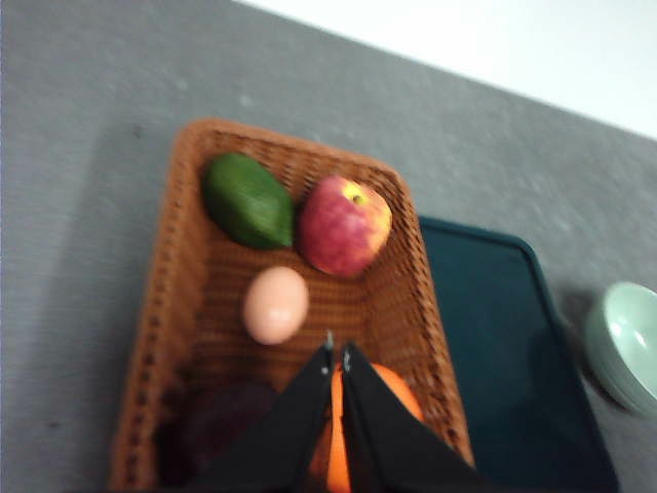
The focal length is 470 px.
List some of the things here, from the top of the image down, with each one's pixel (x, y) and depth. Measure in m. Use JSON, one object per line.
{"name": "green avocado", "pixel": [239, 194], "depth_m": 0.336}
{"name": "brown egg", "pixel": [276, 302], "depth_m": 0.309}
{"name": "light green bowl", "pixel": [621, 329], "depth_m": 0.492}
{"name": "brown woven basket", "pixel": [191, 340], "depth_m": 0.304}
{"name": "dark teal tray", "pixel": [532, 423], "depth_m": 0.394}

